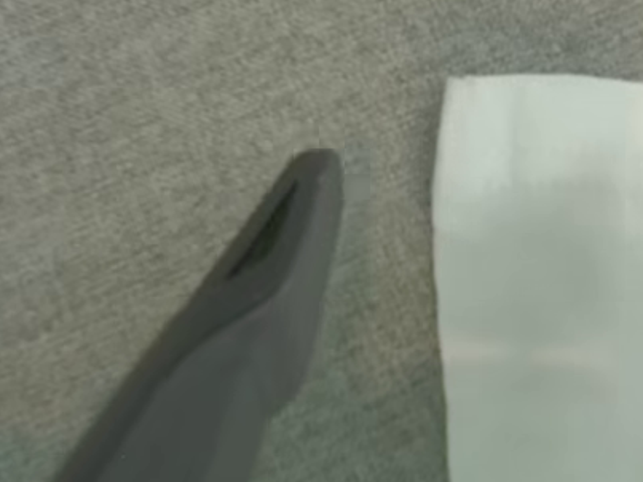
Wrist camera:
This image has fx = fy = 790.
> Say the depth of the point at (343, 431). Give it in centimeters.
12.2
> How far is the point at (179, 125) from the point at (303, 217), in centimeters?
4.1
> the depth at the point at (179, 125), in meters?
0.125
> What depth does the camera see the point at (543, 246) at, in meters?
0.117
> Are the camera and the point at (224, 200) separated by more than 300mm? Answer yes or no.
no
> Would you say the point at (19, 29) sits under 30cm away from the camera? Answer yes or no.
yes
